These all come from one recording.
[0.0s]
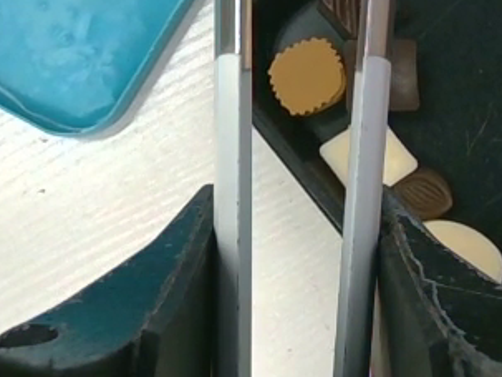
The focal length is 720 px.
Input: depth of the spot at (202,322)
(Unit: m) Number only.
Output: 0.088
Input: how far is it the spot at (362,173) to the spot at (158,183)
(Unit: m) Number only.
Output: 0.194
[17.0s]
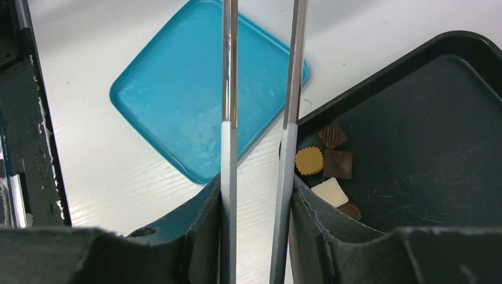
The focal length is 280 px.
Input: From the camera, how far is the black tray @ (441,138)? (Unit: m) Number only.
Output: 0.278
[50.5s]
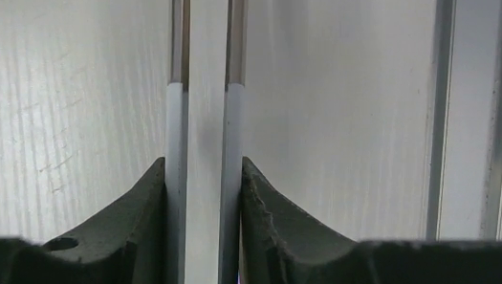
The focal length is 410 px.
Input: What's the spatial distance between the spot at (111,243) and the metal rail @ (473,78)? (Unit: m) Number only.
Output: 0.177
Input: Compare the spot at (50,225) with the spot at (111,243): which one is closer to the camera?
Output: spot at (111,243)
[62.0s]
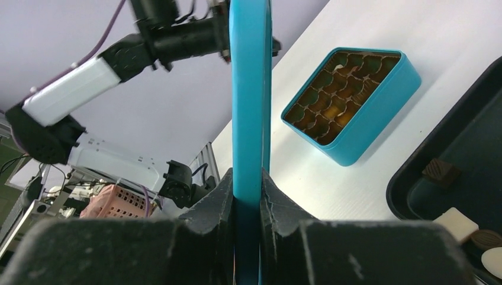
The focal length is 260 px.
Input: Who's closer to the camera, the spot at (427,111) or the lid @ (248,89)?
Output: lid @ (248,89)
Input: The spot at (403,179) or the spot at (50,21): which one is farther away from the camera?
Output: spot at (50,21)
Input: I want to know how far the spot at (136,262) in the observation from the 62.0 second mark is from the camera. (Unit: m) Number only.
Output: 0.031
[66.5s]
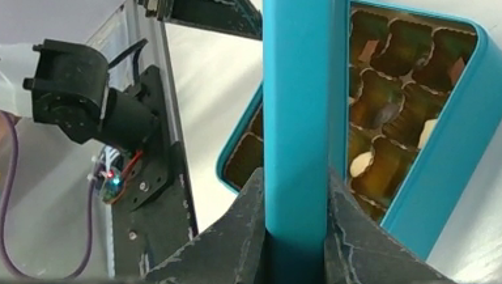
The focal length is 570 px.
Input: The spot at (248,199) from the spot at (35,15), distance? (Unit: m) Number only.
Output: 0.880
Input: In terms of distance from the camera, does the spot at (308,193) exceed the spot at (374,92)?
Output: no
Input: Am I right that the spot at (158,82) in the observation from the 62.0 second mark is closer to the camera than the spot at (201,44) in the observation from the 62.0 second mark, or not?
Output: no
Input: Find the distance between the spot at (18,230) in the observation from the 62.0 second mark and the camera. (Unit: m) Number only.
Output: 0.721
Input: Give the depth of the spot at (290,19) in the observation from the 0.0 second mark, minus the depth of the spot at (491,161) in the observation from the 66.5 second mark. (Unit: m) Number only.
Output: -0.084
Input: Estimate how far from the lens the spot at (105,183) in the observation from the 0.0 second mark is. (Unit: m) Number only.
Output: 0.299
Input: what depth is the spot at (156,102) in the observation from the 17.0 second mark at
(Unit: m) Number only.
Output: 0.346
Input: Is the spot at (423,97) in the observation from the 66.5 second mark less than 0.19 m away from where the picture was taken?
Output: no
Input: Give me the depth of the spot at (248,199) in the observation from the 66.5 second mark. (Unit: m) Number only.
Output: 0.117
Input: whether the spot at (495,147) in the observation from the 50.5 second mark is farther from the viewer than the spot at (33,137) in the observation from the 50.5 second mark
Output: yes
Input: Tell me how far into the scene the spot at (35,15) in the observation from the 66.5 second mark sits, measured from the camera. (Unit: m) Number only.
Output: 0.904
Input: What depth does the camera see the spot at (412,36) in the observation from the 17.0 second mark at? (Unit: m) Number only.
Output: 0.309
